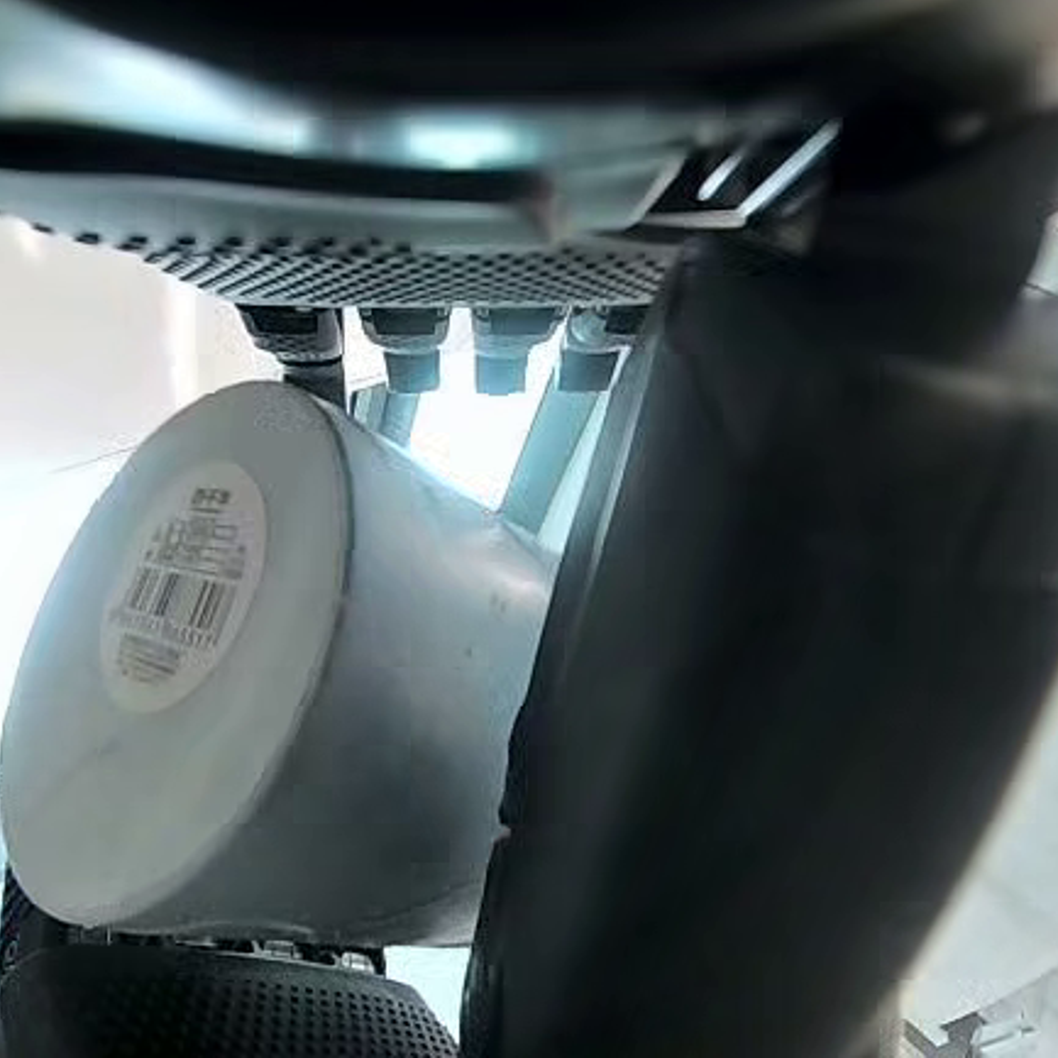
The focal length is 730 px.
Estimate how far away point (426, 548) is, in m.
0.09
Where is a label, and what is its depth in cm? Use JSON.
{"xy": [184, 587], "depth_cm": 9.4}
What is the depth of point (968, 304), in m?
0.05
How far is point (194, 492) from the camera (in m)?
0.10
